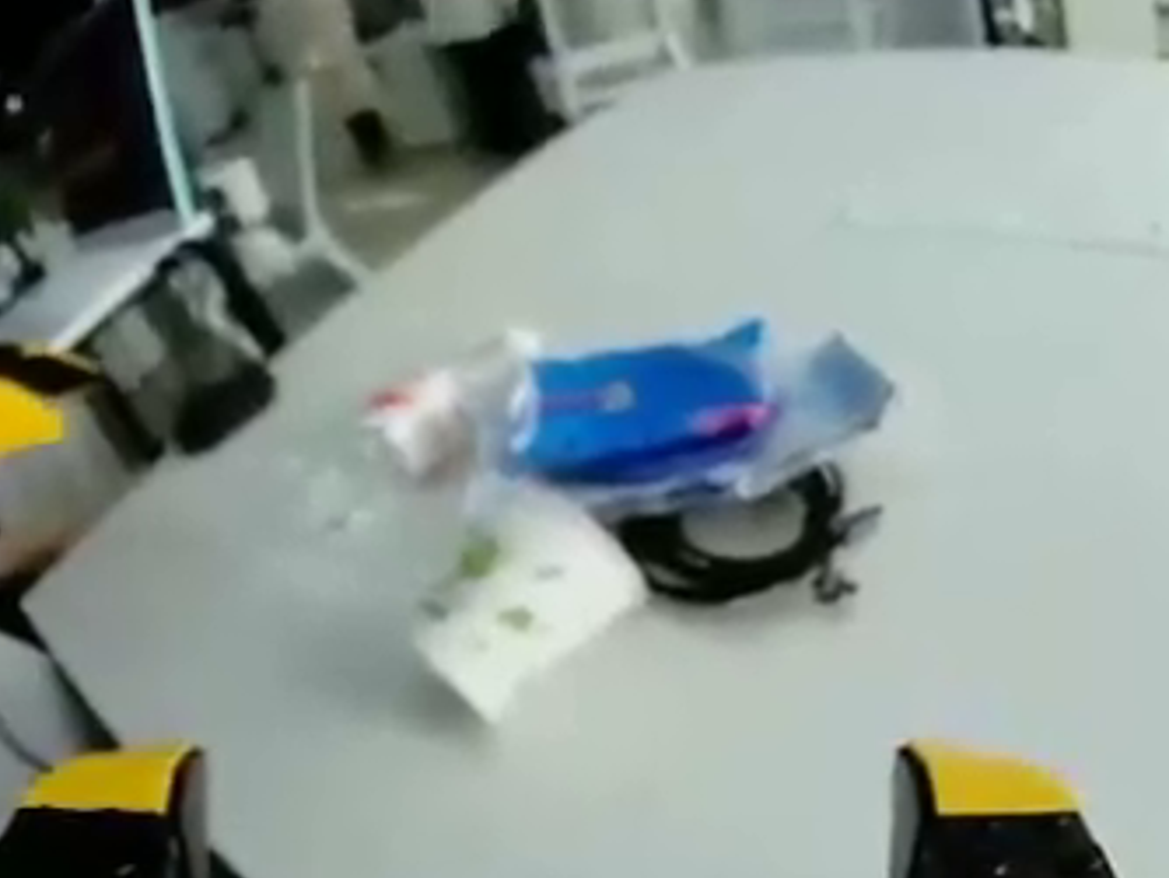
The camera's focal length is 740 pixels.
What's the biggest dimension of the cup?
About 8.5 centimetres.
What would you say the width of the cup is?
Probably around 6.1 centimetres.
